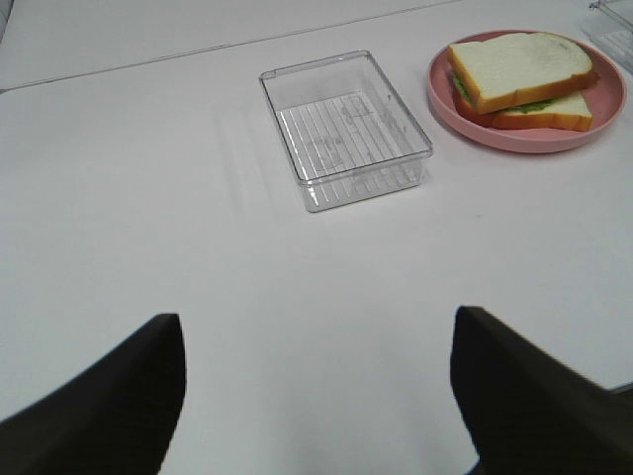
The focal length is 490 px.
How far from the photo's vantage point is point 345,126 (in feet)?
1.84

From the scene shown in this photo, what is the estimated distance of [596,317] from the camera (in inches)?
15.26

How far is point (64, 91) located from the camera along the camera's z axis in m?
0.64

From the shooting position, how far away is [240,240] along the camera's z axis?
1.511 feet

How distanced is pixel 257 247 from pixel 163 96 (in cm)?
28.3

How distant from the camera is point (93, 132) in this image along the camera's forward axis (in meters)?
0.58

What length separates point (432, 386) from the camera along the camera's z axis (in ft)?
1.18

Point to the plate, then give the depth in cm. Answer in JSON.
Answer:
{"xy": [514, 142], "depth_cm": 49.6}

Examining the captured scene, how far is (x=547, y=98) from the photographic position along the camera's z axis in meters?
0.52

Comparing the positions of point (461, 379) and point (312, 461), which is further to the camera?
point (312, 461)

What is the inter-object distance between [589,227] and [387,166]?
0.19 meters

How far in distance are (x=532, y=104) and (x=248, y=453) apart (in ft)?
1.44

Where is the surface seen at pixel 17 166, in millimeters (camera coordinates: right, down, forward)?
(-332, -55, 550)

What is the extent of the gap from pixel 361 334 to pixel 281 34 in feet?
1.58

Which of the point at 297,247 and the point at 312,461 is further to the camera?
the point at 297,247

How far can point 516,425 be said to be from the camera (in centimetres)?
8.9

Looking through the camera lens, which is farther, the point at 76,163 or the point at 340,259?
the point at 76,163

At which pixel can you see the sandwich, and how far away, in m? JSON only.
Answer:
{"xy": [519, 74], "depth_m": 0.516}

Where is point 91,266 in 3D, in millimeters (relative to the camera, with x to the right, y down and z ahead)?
(-205, 47, 452)
